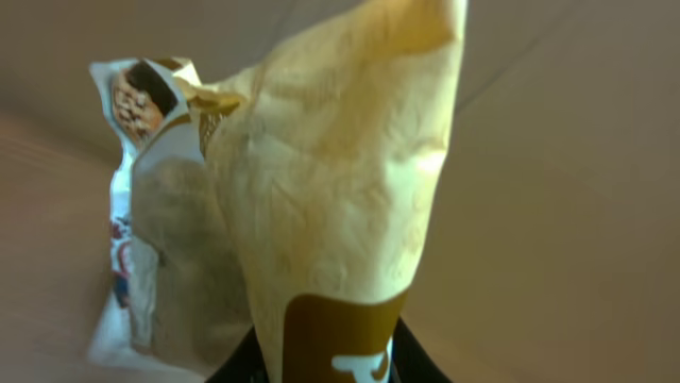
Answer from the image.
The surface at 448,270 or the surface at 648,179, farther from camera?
The surface at 448,270
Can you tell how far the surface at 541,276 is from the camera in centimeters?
38.4cm
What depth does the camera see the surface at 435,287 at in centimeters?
43.4cm
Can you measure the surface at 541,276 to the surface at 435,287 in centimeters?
12.0cm
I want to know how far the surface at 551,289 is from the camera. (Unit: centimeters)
39.7cm
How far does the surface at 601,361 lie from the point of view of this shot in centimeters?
48.4cm
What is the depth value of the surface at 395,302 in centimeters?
6.7cm
